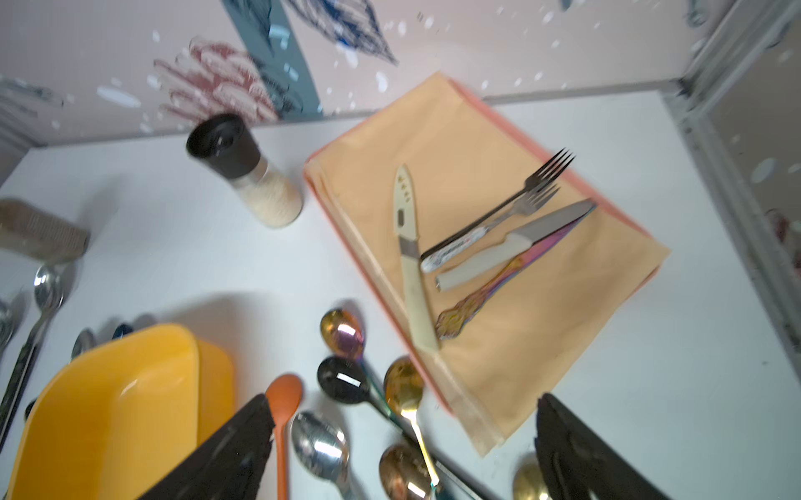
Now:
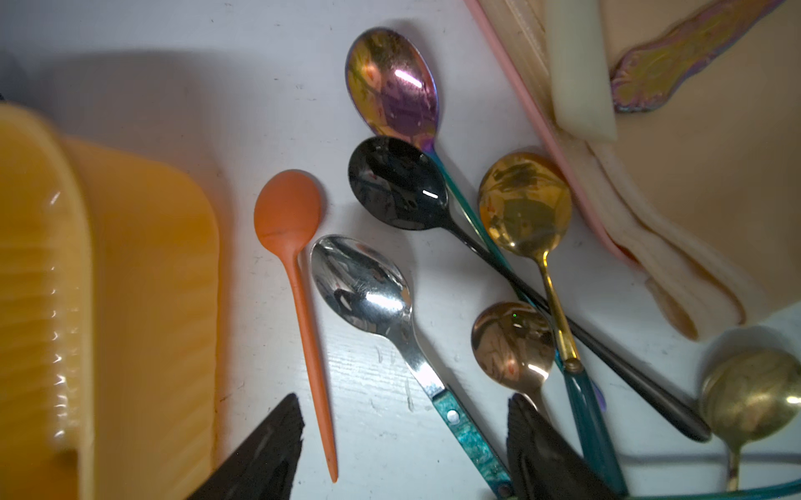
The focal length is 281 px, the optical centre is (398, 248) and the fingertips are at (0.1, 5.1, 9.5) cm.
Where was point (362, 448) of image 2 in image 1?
out of view
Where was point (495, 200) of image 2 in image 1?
[396, 384]
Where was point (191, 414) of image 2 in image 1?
out of view
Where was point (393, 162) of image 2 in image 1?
[339, 369]
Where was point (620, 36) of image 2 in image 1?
[437, 307]
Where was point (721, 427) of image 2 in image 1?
out of view
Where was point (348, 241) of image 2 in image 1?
[313, 414]
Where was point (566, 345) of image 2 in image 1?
[431, 473]
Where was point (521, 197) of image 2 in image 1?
[407, 382]
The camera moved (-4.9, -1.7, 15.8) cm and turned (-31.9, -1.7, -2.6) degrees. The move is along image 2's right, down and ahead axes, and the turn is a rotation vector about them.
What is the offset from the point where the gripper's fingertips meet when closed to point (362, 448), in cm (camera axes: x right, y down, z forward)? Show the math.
Match in image 1: out of view, so can't triangulate
Estimated depth ≈ 16.8 cm
Right of the camera ≈ -2.2 cm
Down from the camera ≈ 11.2 cm
From the fingertips = (right, down, depth) − fingertips = (-2.2, 11.2, 16.8) − (0.1, 5.1, 9.5) = (-2.3, 6.1, 7.3) cm
If I closed now, would that point be between the fingertips? no
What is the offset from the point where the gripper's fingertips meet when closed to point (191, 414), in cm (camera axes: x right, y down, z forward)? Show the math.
Match in image 1: out of view, so can't triangulate
Estimated depth ≈ 14.4 cm
Right of the camera ≈ -10.7 cm
Down from the camera ≈ 8.0 cm
From the fingertips = (right, down, depth) − fingertips = (-10.7, 8.0, 14.4) − (0.1, 5.1, 9.5) = (-10.8, 2.9, 4.9) cm
If I closed now, would that point be between the fingertips? no
